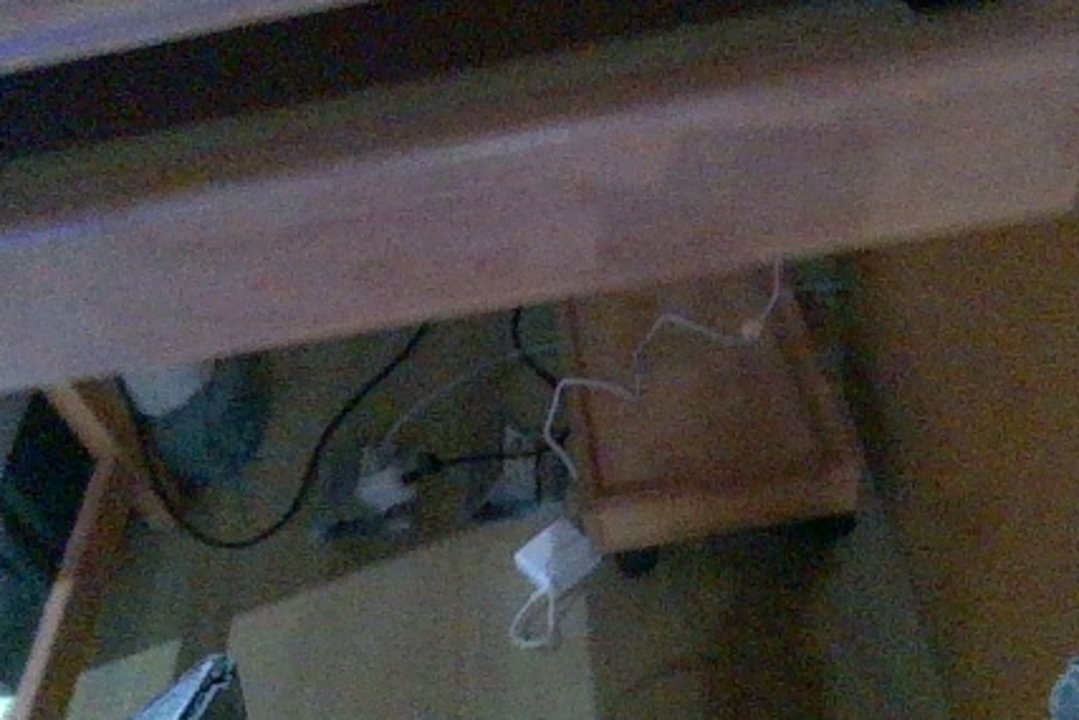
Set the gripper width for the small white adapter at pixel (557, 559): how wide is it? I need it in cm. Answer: 7.5 cm
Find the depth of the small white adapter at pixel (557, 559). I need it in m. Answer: 1.061 m
